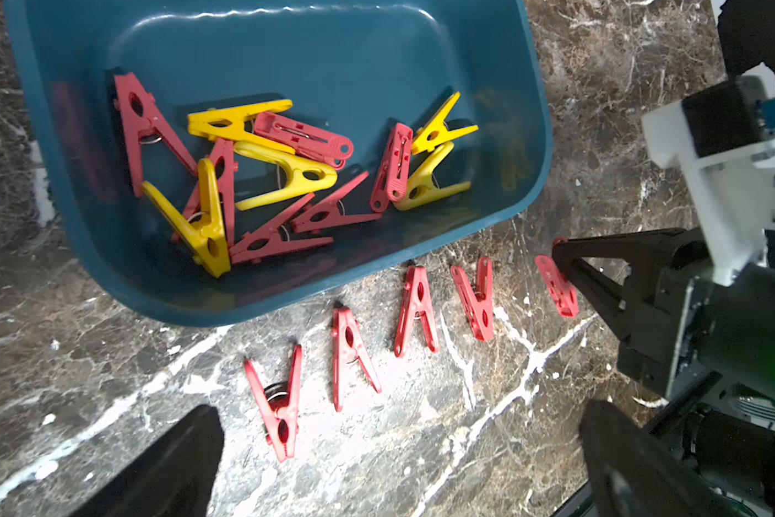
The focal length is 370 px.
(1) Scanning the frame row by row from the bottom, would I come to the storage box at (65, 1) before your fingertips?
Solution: no
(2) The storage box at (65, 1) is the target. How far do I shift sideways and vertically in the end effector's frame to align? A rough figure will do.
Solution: left 134 mm / up 90 mm
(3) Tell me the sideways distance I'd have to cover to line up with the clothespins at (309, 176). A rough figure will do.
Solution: left 52 mm
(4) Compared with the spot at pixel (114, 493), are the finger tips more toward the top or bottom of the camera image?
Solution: top
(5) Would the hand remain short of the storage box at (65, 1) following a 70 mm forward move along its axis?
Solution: yes
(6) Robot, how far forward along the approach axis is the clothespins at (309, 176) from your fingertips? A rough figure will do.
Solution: 146 mm
